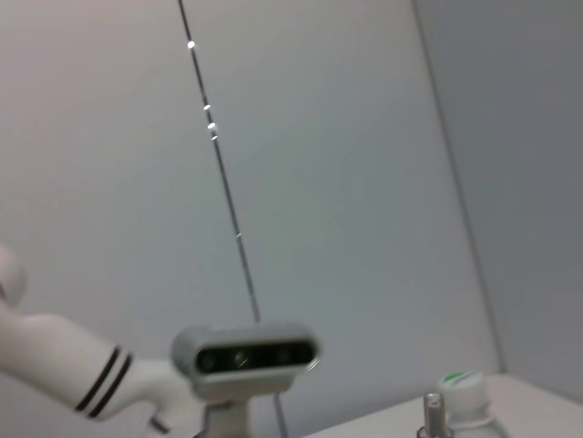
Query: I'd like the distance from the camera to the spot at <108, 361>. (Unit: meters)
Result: 0.450 m
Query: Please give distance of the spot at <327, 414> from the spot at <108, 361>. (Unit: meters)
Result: 0.483 m
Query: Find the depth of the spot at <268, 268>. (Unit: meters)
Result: 0.839 m
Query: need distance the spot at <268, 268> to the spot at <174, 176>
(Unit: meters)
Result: 0.196 m
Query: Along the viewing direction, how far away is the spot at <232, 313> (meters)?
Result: 0.832 m
